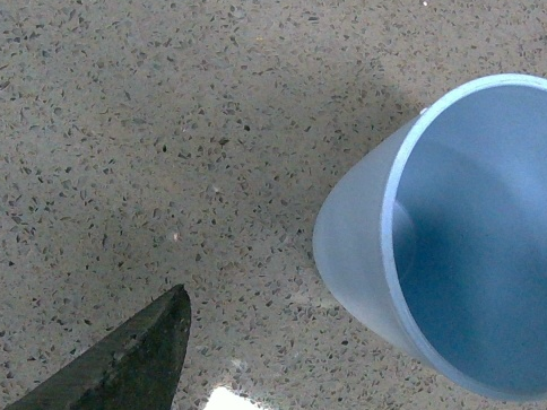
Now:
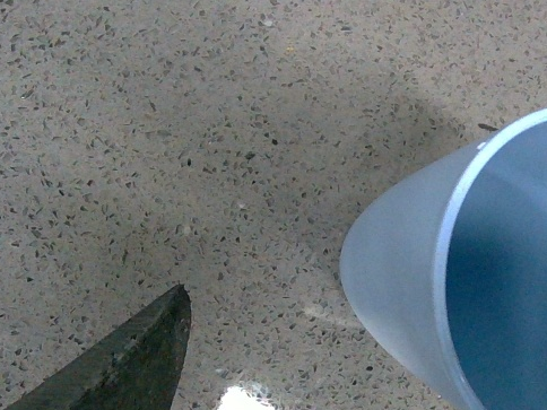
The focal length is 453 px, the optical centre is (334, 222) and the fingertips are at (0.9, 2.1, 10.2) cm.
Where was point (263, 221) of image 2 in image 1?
[238, 204]
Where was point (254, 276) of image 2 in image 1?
[231, 256]
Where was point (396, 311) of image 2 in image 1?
[361, 283]
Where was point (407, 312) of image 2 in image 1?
[369, 283]
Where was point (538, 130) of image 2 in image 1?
[474, 99]
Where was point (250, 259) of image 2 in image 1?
[226, 240]
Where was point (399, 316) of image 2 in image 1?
[364, 288]
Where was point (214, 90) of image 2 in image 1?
[187, 80]
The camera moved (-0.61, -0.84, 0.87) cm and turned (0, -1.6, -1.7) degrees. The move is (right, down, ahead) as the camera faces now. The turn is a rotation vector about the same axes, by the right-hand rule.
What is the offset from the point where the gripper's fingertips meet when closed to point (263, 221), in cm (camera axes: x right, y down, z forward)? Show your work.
In image 1: (238, 204)
Lens distortion: small
With the camera's turn undone = (238, 204) rotated by (0, 1.6, 1.7) degrees = (252, 201)
Shift in y = 201 − 221 = -20 px
Pixels from centre = 201 − 222 = -21 px
Depth = (focal length × move down − pixels from centre × move ahead) ÷ shift = (453 × (-0.84) − (-21) × 0.87) ÷ (-20) = (-380.52 − (-18.27)) ÷ (-20) = -362.25 ÷ (-20) = 18.1 cm
Right of the camera = (x − centre x) × depth ÷ focal length = (263 − 334) × 18.1 ÷ 453 = -2.8 cm
Down from the camera = (y − centre y) × depth ÷ focal length = (221 − 222) × 18.1 ÷ 453 = 0.0 cm
From the fingertips = (right, down, depth) − fingertips = (-2.8, 0.0, 18.1) − (0.9, 2.1, 10.2) = (-3.7, -2.1, 7.9) cm
If I closed now, would that point be between the fingertips? no
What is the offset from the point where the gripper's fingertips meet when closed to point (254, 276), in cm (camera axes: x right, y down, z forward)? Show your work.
In image 1: (231, 256)
Lens distortion: small
With the camera's turn undone = (231, 256) rotated by (0, 1.6, 1.7) degrees = (243, 253)
Shift in y = 253 − 276 = -23 px
Pixels from centre = 253 − 222 = 31 px
Depth = (focal length × move down − pixels from centre × move ahead) ÷ shift = (453 × (-0.84) − 31 × 0.87) ÷ (-23) = (-380.52 − 26.97) ÷ (-23) = -407.49 ÷ (-23) = 17.7 cm
Right of the camera = (x − centre x) × depth ÷ focal length = (254 − 334) × 17.7 ÷ 453 = -3.1 cm
Down from the camera = (y − centre y) × depth ÷ focal length = (276 − 222) × 17.7 ÷ 453 = 2.1 cm
From the fingertips = (right, down, depth) − fingertips = (-3.1, 2.1, 17.7) − (0.9, 2.1, 10.2) = (-4.0, 0.0, 7.5) cm
If I closed now, would that point be between the fingertips? no
